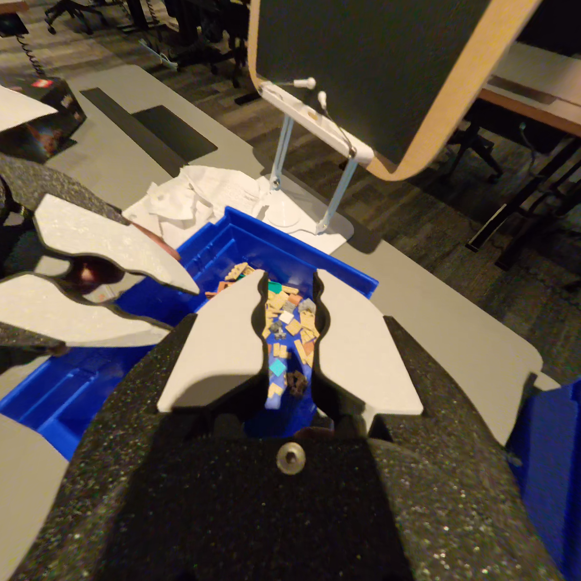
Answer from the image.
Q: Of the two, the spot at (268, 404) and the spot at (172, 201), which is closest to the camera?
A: spot at (268, 404)
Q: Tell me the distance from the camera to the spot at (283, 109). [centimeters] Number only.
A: 33.6
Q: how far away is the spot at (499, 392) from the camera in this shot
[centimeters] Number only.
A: 31.1
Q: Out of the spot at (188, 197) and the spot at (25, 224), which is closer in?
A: spot at (25, 224)
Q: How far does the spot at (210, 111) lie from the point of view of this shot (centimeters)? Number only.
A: 215.8
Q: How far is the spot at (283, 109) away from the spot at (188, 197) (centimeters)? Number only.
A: 19.0
